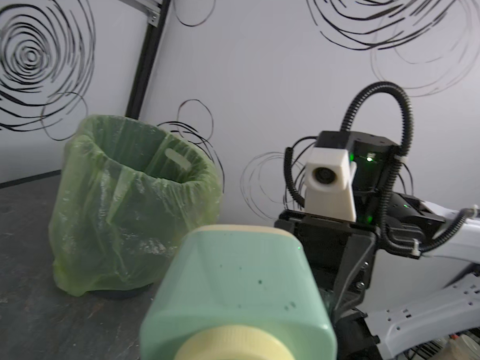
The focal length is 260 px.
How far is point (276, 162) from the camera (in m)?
0.741
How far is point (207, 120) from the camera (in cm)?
77.0
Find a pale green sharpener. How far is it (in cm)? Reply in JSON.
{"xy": [239, 277], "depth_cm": 8.4}
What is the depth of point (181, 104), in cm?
78.0
